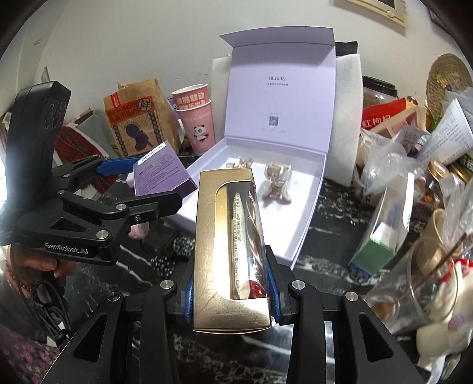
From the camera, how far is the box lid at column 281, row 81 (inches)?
It's roughly 11.3 in from the lens.
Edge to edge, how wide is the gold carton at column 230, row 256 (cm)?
Approximately 3.6 cm.
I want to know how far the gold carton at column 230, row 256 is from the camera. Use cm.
Roughly 8.9 cm.
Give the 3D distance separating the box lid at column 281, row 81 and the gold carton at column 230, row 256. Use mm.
They're about 339 mm apart.
